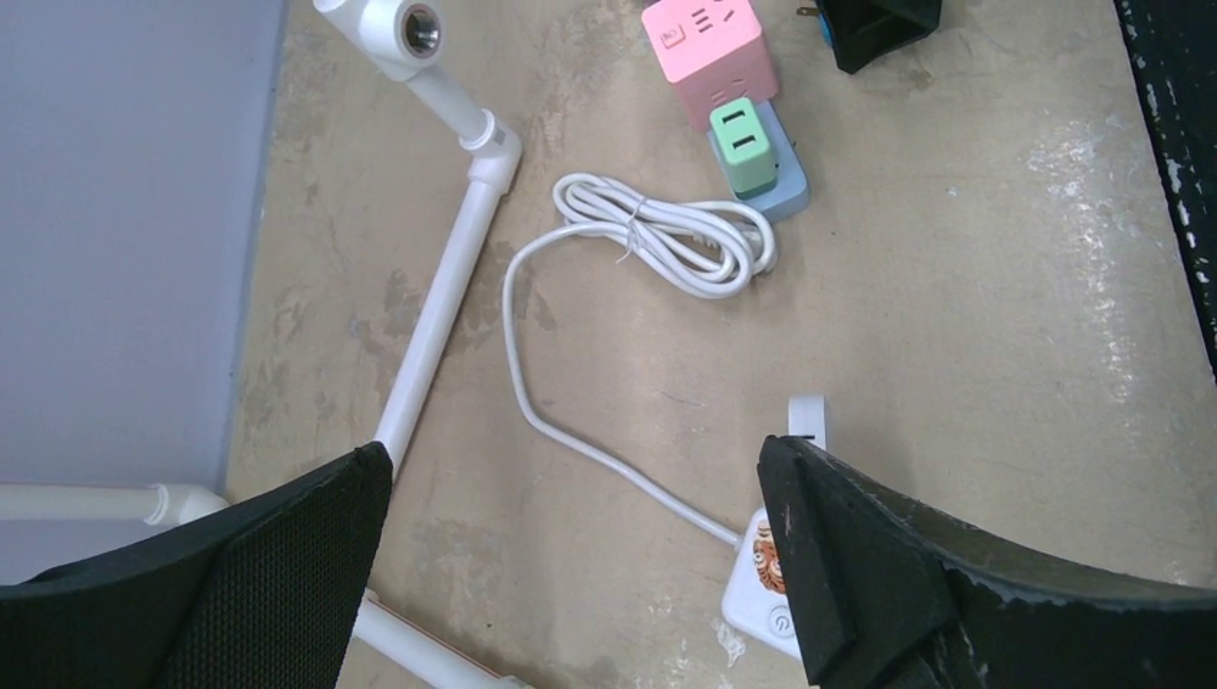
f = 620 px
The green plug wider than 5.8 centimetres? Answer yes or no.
No
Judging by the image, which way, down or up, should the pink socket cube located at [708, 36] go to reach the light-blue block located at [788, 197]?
Down
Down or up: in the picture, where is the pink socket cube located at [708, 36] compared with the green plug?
Up
